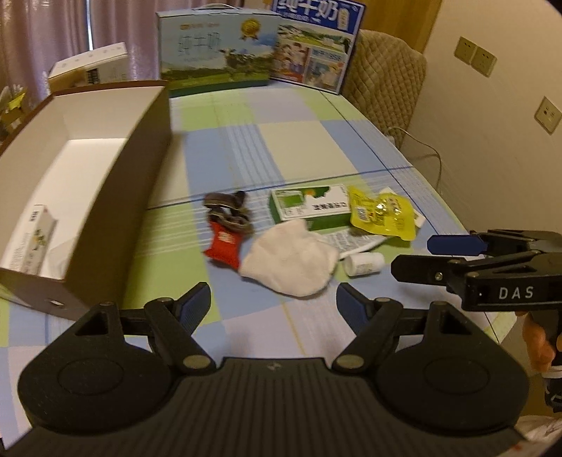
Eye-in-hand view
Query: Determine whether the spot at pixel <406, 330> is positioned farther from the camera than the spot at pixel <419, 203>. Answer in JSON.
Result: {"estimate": false}
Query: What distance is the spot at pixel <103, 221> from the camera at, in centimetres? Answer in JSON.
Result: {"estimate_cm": 19.4}
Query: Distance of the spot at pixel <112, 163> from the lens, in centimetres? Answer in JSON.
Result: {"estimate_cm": 20.4}
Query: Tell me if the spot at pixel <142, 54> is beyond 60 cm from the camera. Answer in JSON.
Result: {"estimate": true}
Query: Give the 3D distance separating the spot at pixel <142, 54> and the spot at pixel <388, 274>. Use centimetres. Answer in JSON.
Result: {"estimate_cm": 149.3}
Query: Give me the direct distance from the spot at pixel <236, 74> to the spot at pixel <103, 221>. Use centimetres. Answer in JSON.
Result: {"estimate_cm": 48.5}
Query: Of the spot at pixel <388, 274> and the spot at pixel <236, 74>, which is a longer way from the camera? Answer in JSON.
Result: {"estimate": "spot at pixel <236, 74>"}
